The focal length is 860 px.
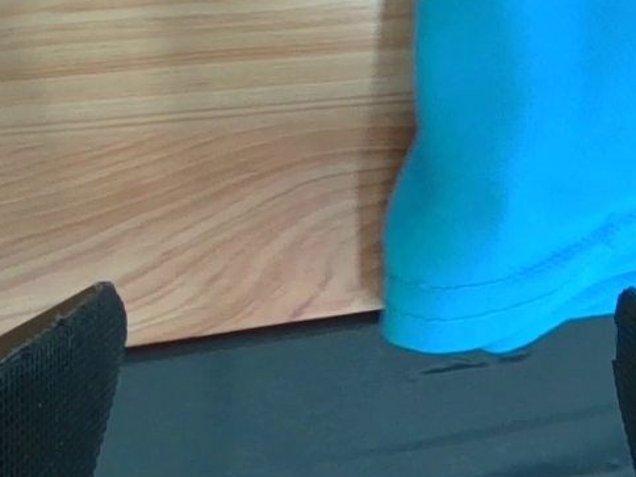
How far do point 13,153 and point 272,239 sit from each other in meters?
0.06

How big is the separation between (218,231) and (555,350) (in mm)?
96

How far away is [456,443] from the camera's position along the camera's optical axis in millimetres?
227

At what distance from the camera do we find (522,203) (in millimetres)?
175

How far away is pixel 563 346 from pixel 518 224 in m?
0.06

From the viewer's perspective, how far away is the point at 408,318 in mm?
188

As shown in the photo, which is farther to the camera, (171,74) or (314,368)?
(314,368)

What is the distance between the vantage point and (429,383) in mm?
216

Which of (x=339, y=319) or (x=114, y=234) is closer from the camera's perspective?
(x=114, y=234)

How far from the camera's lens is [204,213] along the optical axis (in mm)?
183

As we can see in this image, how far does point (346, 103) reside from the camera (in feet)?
0.59

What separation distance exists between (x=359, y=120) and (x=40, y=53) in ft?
0.21

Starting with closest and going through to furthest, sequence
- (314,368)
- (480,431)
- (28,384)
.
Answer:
(28,384) < (314,368) < (480,431)

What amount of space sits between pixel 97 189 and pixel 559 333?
12.1 cm

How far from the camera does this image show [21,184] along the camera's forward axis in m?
0.17

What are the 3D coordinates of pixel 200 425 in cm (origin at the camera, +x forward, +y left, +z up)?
(20.5, 2.7, -4.4)

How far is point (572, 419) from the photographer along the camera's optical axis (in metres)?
0.23

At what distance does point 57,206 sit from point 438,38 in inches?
3.27

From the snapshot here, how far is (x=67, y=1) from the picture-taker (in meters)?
0.16

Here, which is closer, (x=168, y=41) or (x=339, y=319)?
(x=168, y=41)

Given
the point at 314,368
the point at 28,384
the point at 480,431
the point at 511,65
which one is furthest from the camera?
the point at 480,431

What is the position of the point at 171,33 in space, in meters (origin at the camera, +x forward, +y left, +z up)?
(0.164, 0.028, 0.039)

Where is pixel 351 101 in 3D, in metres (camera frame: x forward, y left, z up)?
(0.179, -0.007, 0.029)
